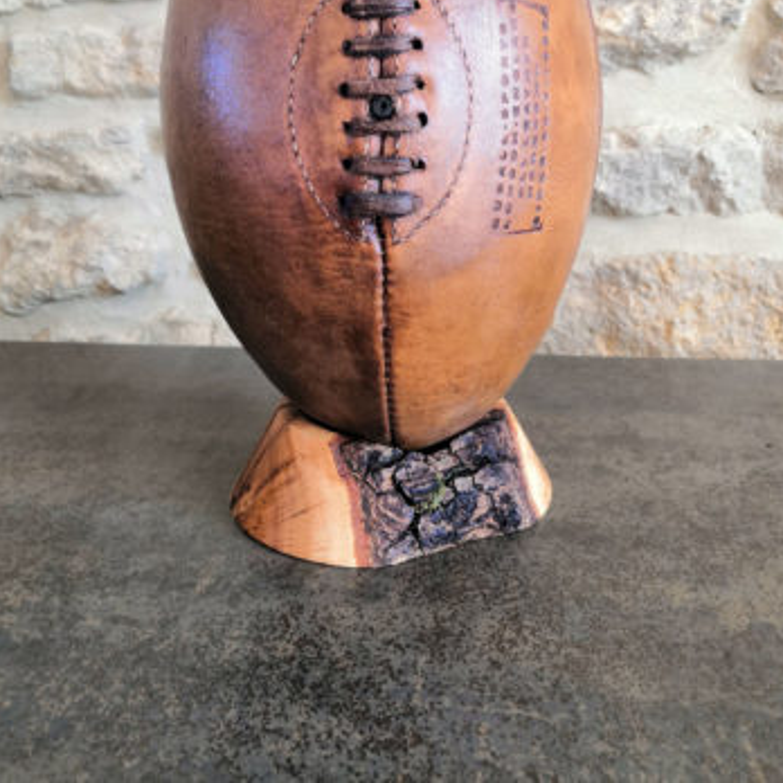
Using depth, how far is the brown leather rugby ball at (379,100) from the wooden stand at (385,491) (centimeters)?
Around 16.9cm
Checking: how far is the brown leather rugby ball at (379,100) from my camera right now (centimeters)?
Around 58.2cm
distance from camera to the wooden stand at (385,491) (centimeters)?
Around 64.0cm
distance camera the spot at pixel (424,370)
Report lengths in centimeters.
Around 61.4cm
